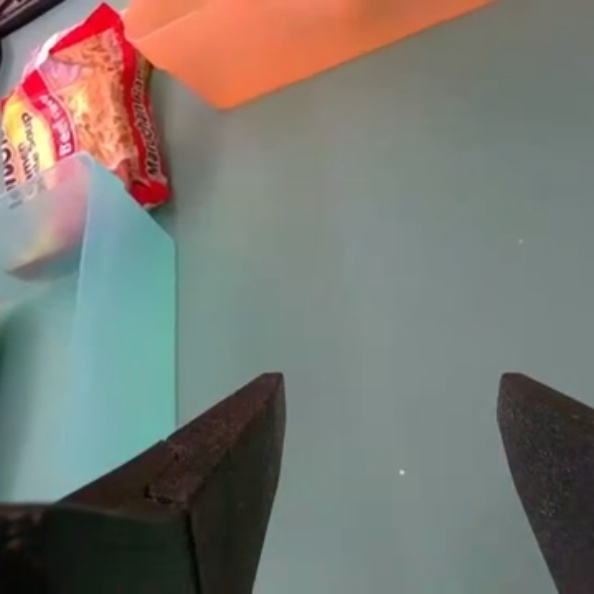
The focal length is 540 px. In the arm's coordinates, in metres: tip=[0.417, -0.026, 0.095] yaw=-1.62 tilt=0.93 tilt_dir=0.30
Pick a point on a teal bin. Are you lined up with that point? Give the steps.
Teal bin: at (60, 254)
Spot straight below the gripper: (488, 479)
Gap right in the image ≈ -0.229 m
Gap up in the image ≈ 0.141 m
Image right, in the arm's axes = (cos(yaw), sin(yaw)) = (cos(-1.62), sin(-1.62)) = (-0.049, -0.999)
Image up, in the arm's axes = (-sin(yaw), cos(yaw)) = (0.999, -0.049)
Move = gap right · image right + gap up · image up = -0.229 · (-0.049, -0.999) + 0.141 · (0.999, -0.049) = (0.152, 0.222) m
Goal = tip + move = (0.417, -0.026) + (0.152, 0.222) = (0.569, 0.196) m
Distance to move = √(0.152² + 0.222²) = 0.269 m
Lined up (within 0.02 m)? 0.269 ≥ 0.02, so no
